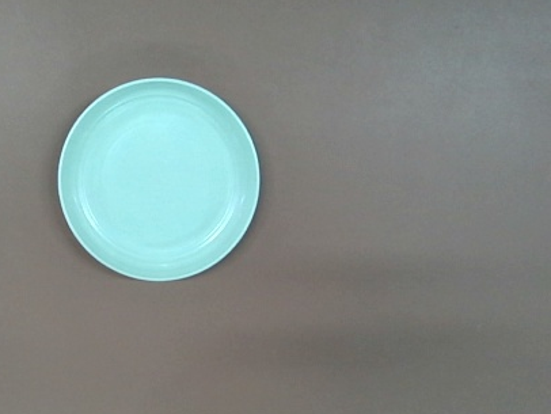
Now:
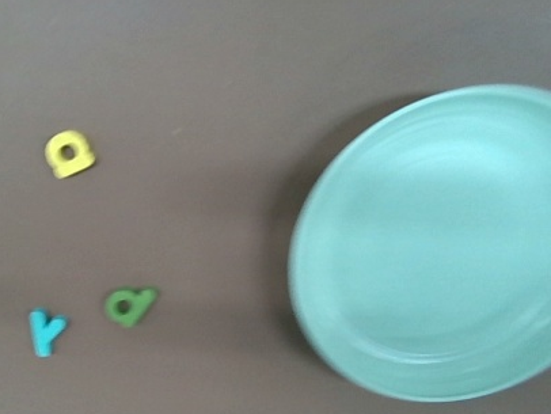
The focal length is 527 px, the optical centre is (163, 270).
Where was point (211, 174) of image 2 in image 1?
[9, 142]
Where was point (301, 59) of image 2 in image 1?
[52, 69]
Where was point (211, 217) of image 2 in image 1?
[12, 170]
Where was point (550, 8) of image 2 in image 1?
[187, 35]
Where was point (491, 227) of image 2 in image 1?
[184, 164]
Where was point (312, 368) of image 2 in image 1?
[94, 269]
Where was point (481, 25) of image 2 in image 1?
[151, 45]
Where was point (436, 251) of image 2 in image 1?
[154, 182]
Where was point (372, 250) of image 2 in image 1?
[114, 183]
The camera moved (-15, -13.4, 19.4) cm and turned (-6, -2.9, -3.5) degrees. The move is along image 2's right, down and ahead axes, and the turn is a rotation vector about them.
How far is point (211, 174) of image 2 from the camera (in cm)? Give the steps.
Match in image 1: (9, 142)
Lens distortion: small
With the camera's turn undone = (9, 142) rotated by (6, 2.9, 3.5) degrees = (43, 75)
Disparity in x = 43 - 211 = -168 px
Pixels from centre = 43 - 163 = -120 px
Depth = (focal length * move right - pixels from centre * move ahead) / disparity = (527 * (-15) - (-120) * 19.4) / (-168) = (-7905 - (-2328)) / (-168) = -5577 / (-168) = 33.2 cm
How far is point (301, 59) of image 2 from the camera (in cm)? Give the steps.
Match in image 1: (52, 69)
Lens distortion: small
With the camera's turn undone = (52, 69) rotated by (6, 2.9, 3.5) degrees = (90, -1)
Disparity in x = 90 - 301 = -211 px
Pixels from centre = 90 - 163 = -73 px
Depth = (focal length * move right - pixels from centre * move ahead) / disparity = (527 * (-15) - (-73) * 19.4) / (-211) = (-7905 - (-1416.2)) / (-211) = -6488.8 / (-211) = 30.8 cm
